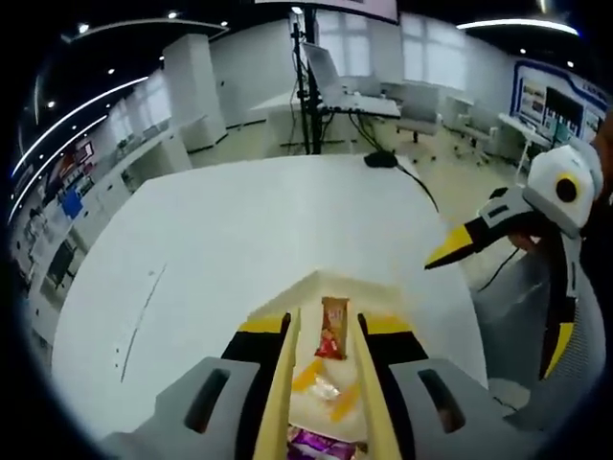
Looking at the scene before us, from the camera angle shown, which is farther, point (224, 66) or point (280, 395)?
point (224, 66)

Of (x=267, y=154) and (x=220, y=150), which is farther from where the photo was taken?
(x=220, y=150)

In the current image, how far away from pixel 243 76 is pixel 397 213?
467.7cm

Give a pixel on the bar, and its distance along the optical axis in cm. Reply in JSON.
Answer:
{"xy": [333, 329], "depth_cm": 22.1}

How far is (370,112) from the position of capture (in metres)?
0.550

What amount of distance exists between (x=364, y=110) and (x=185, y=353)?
73.5 centimetres

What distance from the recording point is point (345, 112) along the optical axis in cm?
57.7

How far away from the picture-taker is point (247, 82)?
3.351 m

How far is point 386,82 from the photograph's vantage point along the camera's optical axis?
10.462 feet

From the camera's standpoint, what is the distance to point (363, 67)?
313.1 cm

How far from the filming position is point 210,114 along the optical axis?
10.298ft

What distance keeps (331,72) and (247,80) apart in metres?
4.042

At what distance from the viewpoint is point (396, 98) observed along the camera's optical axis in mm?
3269

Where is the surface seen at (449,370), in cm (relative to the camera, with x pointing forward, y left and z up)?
(4.7, -4.5, -5.1)

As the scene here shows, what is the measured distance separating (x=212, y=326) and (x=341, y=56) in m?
4.591

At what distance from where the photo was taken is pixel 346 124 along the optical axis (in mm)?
2373

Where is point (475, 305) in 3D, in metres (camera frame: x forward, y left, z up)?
(0.234, -0.243, -0.124)

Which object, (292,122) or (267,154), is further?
(267,154)
